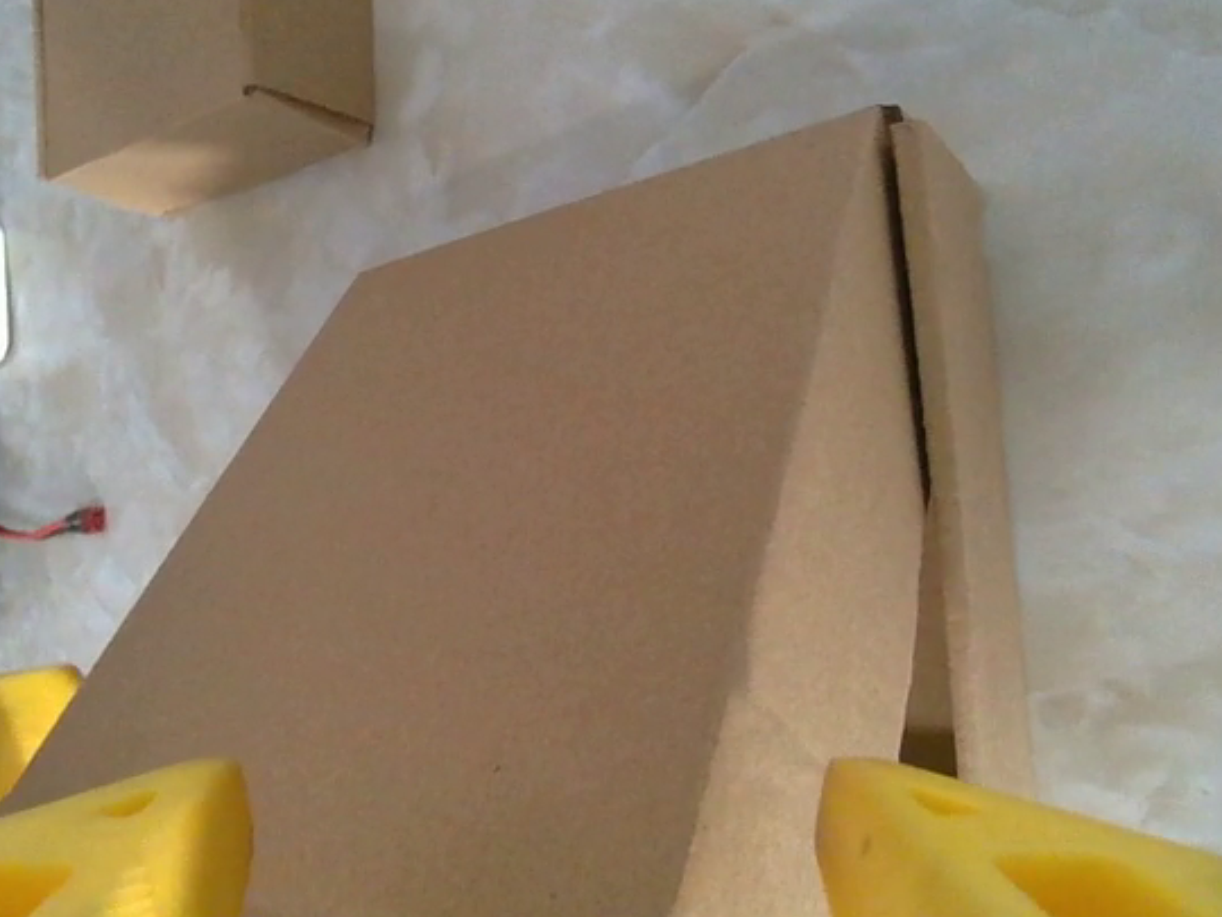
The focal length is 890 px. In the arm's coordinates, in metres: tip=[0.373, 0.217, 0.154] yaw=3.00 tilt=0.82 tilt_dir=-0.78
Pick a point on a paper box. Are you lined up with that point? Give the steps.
Paper box: pixel (204, 44)
Spot straight below the gripper: (650, 751)
Error right in the picture ≈ -0.208 m
Error up in the picture ≈ 0.174 m
Picture right, in the arm's axes = (cos(yaw), sin(yaw)) = (cos(3.00), sin(3.00)) = (-0.990, 0.141)
Picture up, in the arm's axes = (-sin(yaw), cos(yaw)) = (-0.141, -0.990)
Move = error right × picture right + error up × picture up = -0.208 × (-0.990, 0.141) + 0.174 × (-0.141, -0.990) = (0.181, -0.202) m
Target = tip + move = (0.373, 0.217) + (0.181, -0.202) = (0.554, 0.015) m
Length of the move = √(0.181² + (-0.202)²) = 0.271 m
Lined up (within 0.02 m)? 0.271 ≥ 0.02, so no
